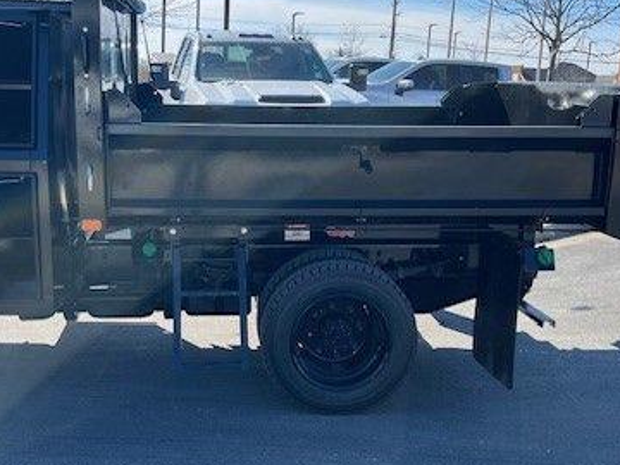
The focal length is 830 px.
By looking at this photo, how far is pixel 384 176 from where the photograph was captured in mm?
4661

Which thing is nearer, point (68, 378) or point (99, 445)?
point (99, 445)

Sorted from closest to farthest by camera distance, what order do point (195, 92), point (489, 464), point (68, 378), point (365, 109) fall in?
point (489, 464), point (68, 378), point (365, 109), point (195, 92)

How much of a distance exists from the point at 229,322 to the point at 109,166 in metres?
2.44

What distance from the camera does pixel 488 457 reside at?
4.33m

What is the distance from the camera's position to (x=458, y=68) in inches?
638

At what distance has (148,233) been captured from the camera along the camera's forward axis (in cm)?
473

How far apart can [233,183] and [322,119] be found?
176 cm

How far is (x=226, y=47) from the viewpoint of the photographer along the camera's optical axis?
974 cm

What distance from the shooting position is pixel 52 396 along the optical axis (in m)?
4.88

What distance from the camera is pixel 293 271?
4.79 metres

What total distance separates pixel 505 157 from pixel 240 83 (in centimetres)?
457

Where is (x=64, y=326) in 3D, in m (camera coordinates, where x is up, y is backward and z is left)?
(-0.72, -6.26, 1.87)

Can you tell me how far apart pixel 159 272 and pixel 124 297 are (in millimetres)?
256

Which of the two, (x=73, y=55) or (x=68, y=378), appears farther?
(x=68, y=378)

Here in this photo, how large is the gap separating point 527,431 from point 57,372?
290 centimetres

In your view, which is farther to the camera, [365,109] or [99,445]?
[365,109]

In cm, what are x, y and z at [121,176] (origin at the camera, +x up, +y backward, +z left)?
(30, -449, 102)

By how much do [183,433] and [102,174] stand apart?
4.77 ft

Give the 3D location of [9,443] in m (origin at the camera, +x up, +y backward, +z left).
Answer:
(-1.10, -4.24, 1.56)

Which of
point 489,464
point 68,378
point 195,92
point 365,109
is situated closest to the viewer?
point 489,464

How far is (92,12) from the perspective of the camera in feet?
14.0

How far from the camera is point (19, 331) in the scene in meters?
6.07
